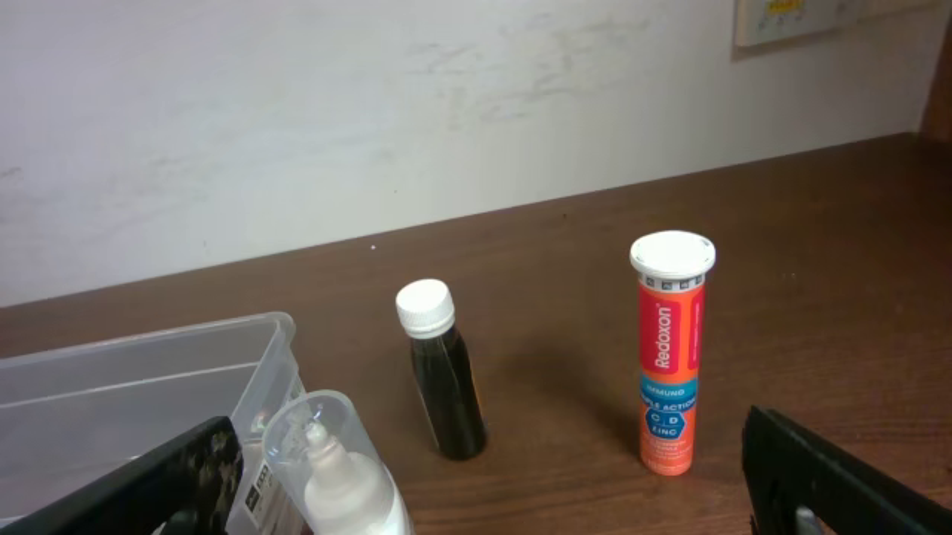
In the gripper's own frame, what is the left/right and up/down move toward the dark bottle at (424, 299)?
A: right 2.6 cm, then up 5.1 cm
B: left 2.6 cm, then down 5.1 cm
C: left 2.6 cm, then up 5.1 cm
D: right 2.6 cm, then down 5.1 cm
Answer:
B
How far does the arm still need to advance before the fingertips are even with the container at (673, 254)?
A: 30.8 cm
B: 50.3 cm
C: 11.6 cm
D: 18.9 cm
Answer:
C
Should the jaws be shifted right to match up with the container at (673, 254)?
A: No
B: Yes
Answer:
B
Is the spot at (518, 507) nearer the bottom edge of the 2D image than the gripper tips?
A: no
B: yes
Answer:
B
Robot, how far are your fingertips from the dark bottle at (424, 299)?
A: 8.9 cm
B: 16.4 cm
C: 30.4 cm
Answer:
B
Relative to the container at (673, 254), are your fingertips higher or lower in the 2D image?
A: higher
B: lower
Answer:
B
